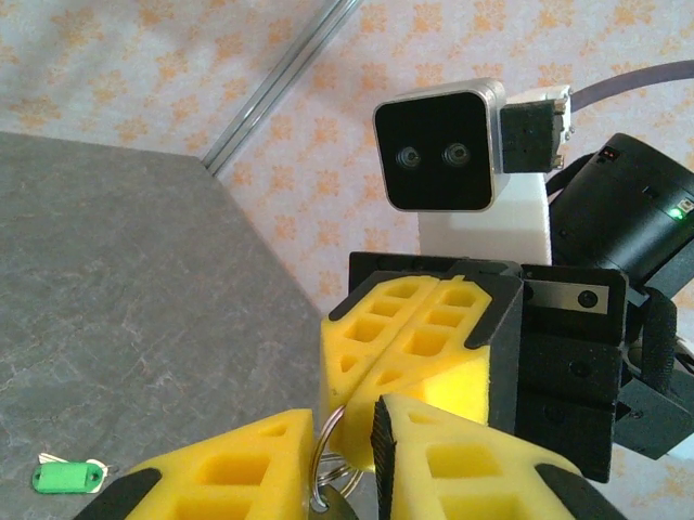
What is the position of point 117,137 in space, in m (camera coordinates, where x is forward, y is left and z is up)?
(0.656, 0.347, 0.192)

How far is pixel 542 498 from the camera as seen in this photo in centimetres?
5.6

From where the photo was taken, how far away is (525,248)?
164 millimetres

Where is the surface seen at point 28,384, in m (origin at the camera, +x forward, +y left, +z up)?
(0.358, 0.266, -0.104)

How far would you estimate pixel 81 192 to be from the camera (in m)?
0.549

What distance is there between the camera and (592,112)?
61.2cm

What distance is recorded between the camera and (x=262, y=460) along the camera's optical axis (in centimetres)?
6.9

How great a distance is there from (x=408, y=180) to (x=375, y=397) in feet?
0.301

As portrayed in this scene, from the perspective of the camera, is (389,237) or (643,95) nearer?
(643,95)

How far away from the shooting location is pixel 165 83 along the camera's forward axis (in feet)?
2.086

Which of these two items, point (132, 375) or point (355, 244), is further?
point (355, 244)

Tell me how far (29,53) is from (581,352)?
0.605 meters

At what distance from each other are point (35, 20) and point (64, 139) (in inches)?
6.88

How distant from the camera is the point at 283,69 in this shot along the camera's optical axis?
774 mm

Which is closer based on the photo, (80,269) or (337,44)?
(80,269)

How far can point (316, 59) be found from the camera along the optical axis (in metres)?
0.771

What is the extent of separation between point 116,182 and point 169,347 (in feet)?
0.909

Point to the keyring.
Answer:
(326, 471)
